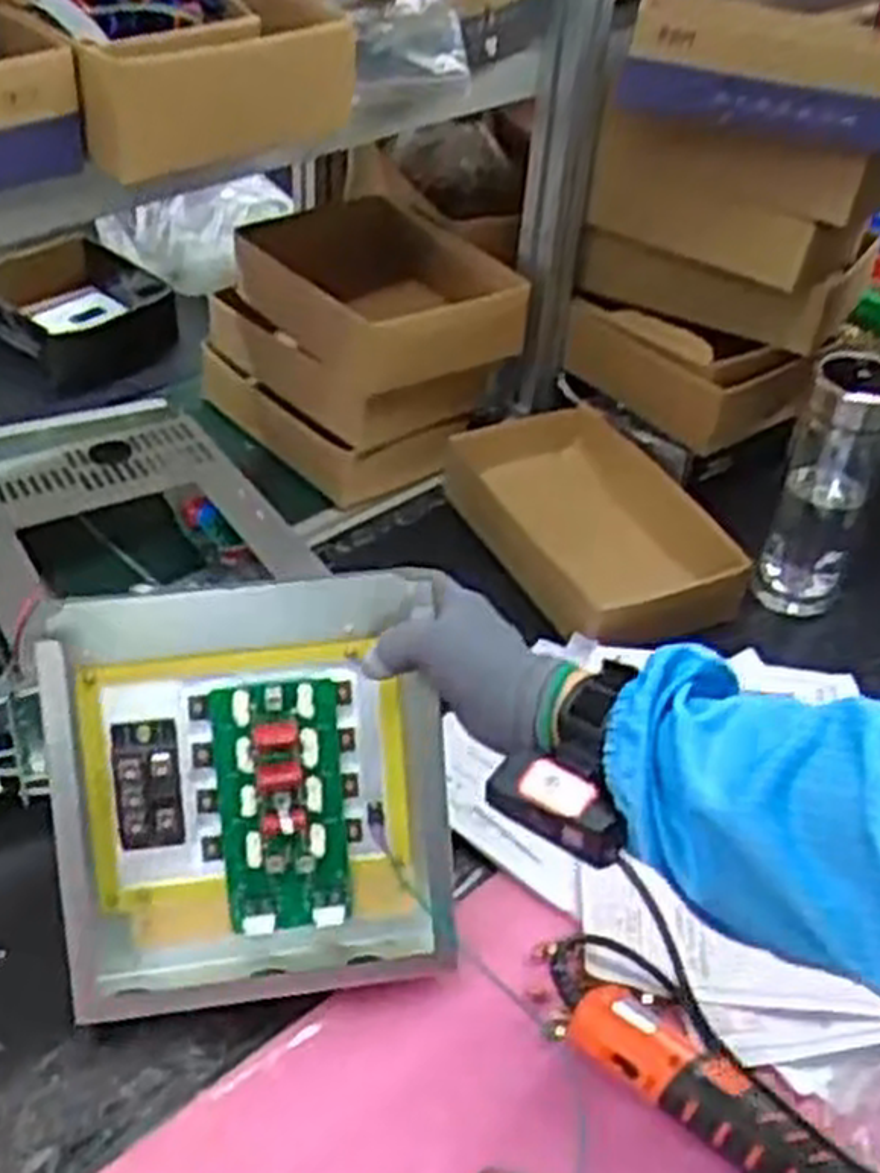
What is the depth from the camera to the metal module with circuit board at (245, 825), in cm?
71.6
